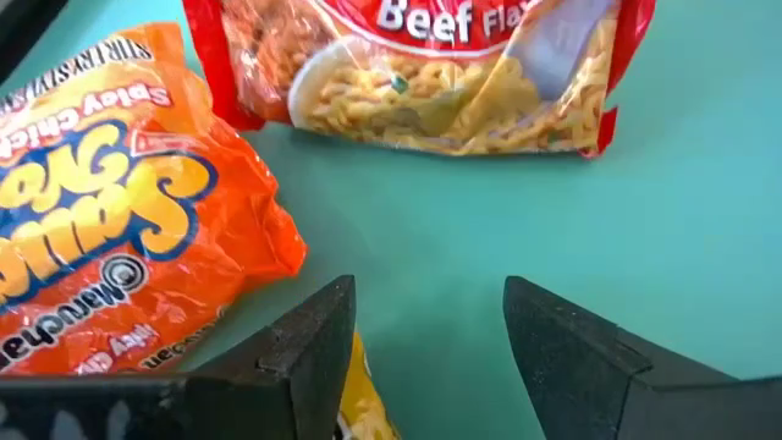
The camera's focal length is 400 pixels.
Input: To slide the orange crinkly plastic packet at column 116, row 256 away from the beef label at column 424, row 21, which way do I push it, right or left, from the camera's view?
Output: left
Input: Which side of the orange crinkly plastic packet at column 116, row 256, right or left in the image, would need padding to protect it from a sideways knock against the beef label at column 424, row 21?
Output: right
